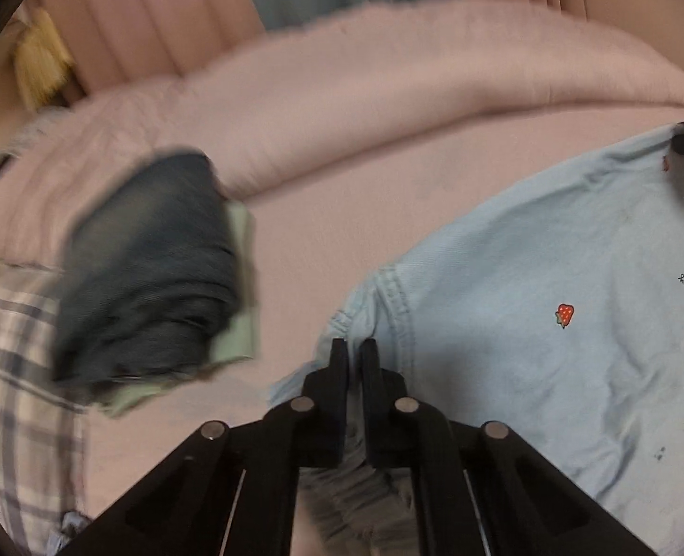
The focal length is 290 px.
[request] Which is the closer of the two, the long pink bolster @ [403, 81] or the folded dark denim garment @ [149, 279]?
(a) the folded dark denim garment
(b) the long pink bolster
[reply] (a)
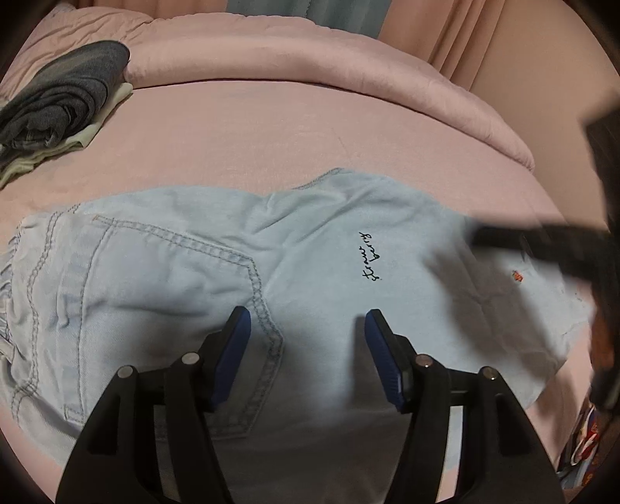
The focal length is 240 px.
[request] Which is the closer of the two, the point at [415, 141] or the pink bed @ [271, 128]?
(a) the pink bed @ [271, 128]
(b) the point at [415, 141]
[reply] (a)
